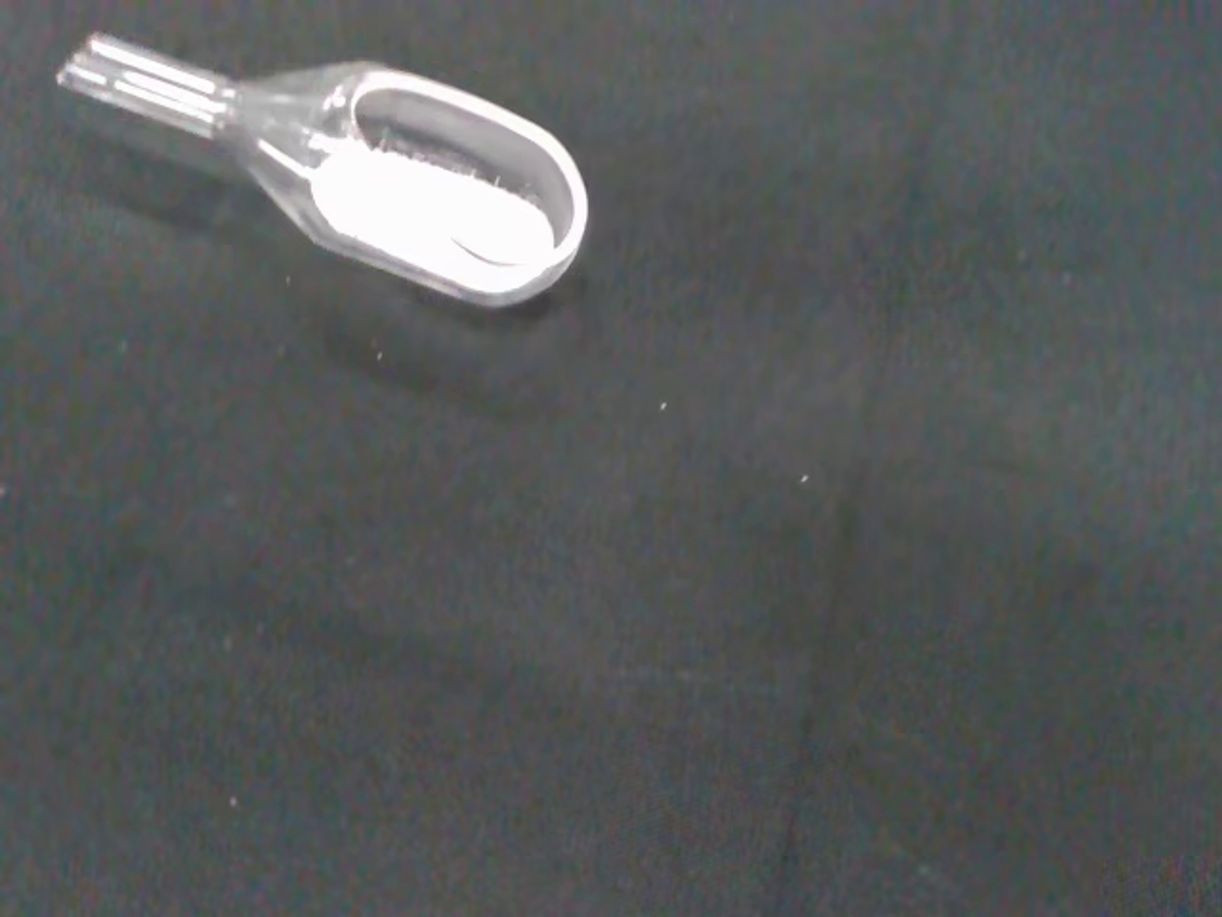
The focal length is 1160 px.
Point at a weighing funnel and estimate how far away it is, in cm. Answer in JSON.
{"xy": [430, 182], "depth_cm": 22.5}
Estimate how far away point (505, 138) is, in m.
0.226
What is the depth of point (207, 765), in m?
0.184
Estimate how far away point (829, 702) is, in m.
0.198
